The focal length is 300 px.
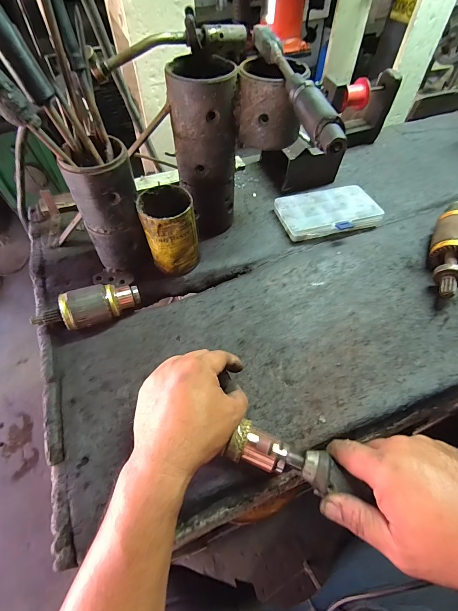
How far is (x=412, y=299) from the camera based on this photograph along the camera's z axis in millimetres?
469

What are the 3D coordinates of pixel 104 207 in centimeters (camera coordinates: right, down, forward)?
(-15.8, -12.3, 38.3)

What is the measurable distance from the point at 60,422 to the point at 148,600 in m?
0.204

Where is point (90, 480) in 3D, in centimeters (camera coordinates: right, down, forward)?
(-14.8, 18.6, 32.3)

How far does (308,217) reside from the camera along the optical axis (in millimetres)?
531

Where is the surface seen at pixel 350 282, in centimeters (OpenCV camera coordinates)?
(19.5, -3.7, 48.6)

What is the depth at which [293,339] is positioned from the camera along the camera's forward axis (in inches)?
17.09

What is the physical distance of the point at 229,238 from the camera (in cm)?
53.0

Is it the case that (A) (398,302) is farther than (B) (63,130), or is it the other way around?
(A) (398,302)

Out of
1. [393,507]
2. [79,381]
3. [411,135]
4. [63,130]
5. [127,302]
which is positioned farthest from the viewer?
[411,135]

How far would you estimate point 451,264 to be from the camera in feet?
1.463

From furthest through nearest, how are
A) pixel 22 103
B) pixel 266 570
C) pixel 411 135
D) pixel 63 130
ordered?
pixel 266 570 → pixel 411 135 → pixel 63 130 → pixel 22 103

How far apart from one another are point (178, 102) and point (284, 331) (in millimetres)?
328

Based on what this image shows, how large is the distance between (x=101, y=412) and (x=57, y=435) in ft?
0.165

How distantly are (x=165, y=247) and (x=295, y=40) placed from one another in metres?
0.676

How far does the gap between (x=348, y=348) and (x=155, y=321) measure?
0.915 feet

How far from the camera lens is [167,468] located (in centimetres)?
25.4

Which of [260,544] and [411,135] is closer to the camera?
[411,135]

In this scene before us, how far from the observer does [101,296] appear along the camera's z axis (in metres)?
0.403

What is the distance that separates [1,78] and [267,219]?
15.69 inches

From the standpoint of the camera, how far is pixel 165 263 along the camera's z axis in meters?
0.461

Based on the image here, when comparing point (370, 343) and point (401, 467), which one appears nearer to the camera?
point (401, 467)

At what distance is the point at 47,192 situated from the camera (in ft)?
1.682
